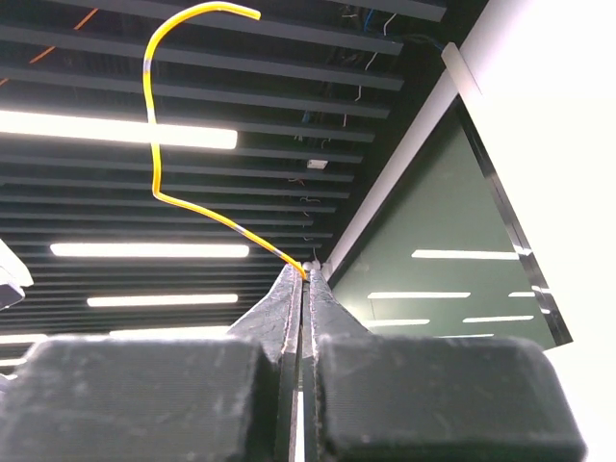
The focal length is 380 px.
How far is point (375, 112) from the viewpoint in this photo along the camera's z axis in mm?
1600

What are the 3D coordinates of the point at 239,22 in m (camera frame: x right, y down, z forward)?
(-0.219, -0.649, 1.167)

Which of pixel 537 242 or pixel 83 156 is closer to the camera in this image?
pixel 537 242

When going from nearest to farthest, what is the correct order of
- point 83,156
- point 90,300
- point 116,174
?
point 83,156 → point 116,174 → point 90,300

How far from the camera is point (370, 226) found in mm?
2203

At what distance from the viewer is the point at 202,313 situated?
3788 millimetres

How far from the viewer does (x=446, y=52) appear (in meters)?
1.401

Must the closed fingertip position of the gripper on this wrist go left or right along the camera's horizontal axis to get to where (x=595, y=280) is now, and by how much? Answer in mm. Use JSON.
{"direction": "right", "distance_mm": 737}

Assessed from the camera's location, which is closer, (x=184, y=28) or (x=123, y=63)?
(x=184, y=28)

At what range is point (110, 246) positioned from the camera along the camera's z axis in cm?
243.3

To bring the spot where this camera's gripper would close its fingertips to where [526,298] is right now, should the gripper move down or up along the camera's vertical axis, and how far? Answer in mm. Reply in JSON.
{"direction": "down", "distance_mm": 211}

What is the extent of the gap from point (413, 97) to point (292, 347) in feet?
5.527

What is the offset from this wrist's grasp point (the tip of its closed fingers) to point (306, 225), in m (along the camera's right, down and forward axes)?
(-0.017, -0.050, 2.344)

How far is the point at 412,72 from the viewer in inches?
58.54

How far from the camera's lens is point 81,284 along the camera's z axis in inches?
116.44

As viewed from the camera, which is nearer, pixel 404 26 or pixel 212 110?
pixel 404 26

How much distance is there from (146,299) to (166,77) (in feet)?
7.771

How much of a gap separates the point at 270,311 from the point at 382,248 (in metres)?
2.135

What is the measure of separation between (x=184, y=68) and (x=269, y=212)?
1.057m

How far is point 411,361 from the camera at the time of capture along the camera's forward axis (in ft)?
0.110

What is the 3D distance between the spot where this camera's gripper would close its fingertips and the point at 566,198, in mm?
1117

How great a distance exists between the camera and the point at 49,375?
1.27 inches

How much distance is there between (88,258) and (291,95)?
2.025m

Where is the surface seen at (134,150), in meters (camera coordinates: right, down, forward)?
(-0.843, -0.384, 1.801)

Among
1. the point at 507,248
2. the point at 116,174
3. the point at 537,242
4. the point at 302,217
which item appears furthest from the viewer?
the point at 302,217

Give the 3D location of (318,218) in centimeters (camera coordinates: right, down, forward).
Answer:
(5.6, -7.6, 247.8)

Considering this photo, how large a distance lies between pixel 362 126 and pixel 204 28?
783mm
